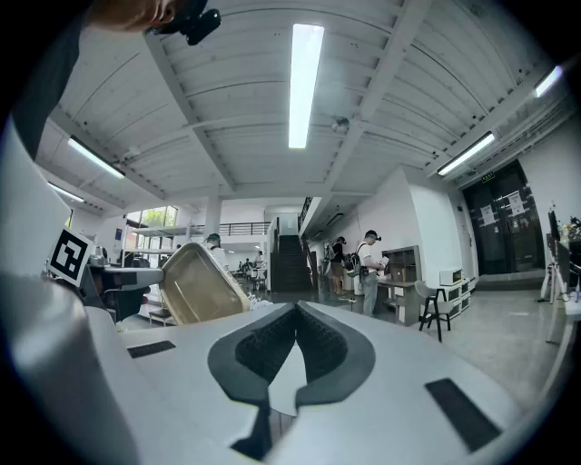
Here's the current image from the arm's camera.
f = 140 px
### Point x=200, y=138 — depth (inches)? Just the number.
57.7

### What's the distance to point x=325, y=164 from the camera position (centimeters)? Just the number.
246.7

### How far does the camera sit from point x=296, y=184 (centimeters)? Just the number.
300.0

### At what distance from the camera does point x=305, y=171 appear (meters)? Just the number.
2.650

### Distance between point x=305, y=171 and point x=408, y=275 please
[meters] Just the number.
2.812

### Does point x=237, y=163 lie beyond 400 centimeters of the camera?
No.

